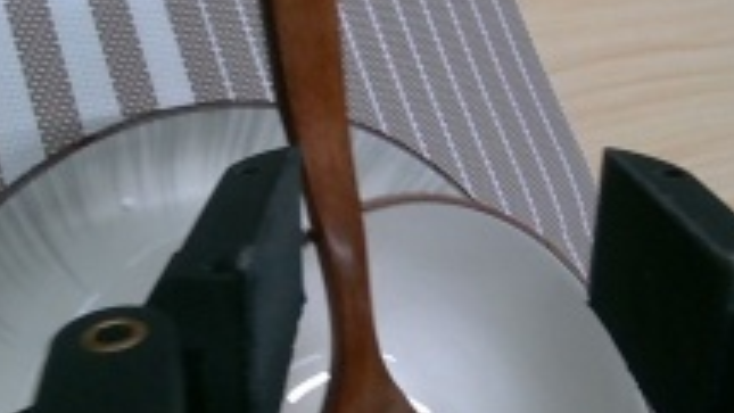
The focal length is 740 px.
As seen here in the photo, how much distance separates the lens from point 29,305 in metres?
0.175

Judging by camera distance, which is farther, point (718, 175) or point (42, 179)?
point (718, 175)

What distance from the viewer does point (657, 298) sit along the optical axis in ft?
0.289

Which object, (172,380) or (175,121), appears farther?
(175,121)

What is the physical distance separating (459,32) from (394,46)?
33 mm

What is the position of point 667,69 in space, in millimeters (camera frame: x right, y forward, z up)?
(145, 350, 66)

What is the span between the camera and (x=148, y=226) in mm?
196

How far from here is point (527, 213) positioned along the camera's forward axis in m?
0.278

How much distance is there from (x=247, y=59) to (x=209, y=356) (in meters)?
0.176

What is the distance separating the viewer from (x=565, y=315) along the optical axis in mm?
183

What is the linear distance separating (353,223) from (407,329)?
0.080 meters

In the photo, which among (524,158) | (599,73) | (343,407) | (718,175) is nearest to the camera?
(343,407)

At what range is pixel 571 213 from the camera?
0.290 metres

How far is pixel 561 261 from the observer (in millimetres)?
177

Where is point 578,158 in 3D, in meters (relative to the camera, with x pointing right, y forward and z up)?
(0.086, 0.300, 0.020)

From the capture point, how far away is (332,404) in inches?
5.73

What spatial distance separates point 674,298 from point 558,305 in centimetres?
10.0

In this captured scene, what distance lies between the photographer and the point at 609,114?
0.319 metres

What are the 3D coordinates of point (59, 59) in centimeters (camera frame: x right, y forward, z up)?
(-8.6, 20.8, 4.1)

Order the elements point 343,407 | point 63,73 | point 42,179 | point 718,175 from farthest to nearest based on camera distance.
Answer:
point 718,175 > point 63,73 > point 42,179 > point 343,407

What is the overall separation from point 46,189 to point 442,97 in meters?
0.150

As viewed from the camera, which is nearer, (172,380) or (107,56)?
(172,380)

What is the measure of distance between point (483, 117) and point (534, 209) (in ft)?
0.131
